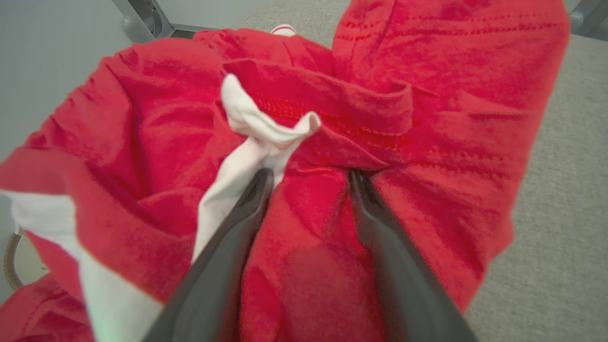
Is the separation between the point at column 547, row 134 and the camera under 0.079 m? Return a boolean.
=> false
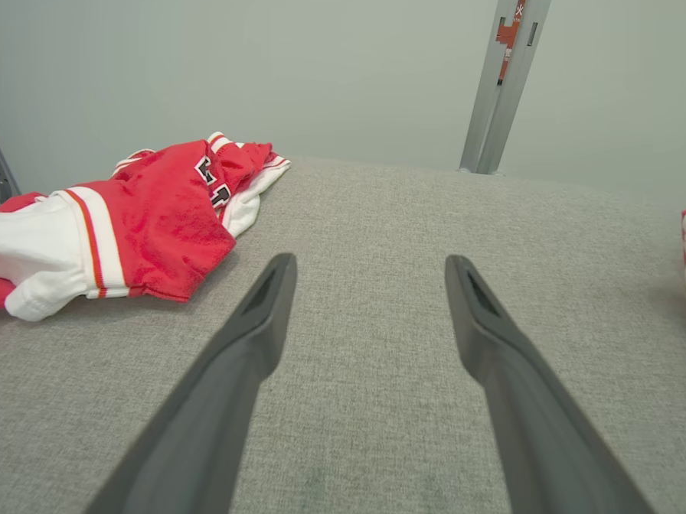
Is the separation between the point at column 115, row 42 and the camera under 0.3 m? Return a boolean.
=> false
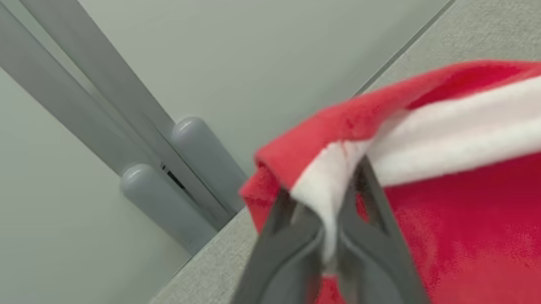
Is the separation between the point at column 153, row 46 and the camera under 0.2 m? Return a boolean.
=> false
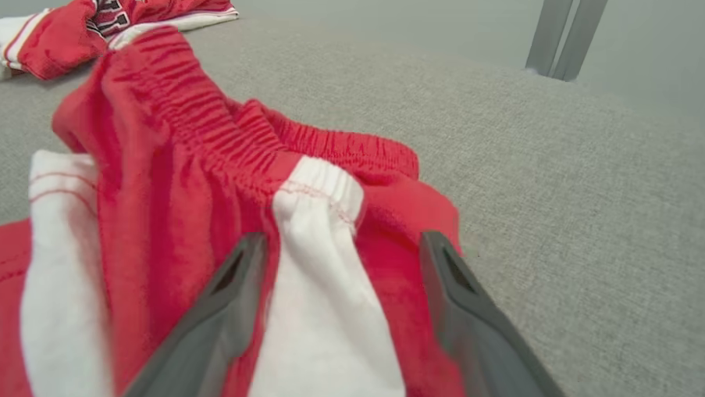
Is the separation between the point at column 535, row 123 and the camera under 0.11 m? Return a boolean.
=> false
